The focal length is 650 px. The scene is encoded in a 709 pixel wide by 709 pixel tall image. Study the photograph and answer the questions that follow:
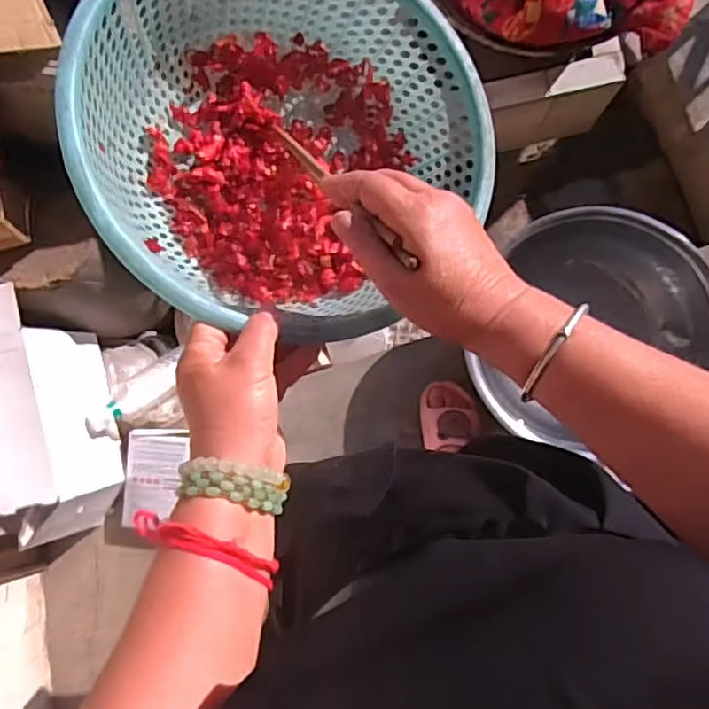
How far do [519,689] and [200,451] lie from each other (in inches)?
8.52

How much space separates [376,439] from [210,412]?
87.6 cm

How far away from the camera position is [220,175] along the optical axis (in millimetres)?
488

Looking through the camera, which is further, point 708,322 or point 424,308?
point 708,322

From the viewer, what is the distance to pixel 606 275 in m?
1.230

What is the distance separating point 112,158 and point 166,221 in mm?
59

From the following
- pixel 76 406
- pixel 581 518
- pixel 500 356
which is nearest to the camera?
pixel 500 356

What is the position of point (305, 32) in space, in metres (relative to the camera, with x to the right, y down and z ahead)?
(-0.040, -0.258, 0.518)

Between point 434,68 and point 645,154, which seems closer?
point 434,68

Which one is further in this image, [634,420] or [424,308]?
[424,308]

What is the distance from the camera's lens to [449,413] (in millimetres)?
1179

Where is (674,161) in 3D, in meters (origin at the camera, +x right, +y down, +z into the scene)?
(0.772, -0.466, 1.622)

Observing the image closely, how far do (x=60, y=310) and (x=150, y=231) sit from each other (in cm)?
78.3

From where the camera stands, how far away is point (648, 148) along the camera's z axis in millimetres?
1637

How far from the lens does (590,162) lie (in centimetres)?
164.2

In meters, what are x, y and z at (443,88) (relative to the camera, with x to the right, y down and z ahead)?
(0.068, -0.205, 0.503)

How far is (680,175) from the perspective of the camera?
1628 mm

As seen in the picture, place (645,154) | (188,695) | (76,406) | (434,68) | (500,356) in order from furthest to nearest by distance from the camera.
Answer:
(645,154), (76,406), (434,68), (500,356), (188,695)

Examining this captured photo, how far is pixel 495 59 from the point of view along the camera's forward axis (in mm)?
1249

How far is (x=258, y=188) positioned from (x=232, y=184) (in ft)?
0.073

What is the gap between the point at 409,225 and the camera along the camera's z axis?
0.352 meters

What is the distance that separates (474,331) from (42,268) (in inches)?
36.36

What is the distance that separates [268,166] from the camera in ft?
1.679
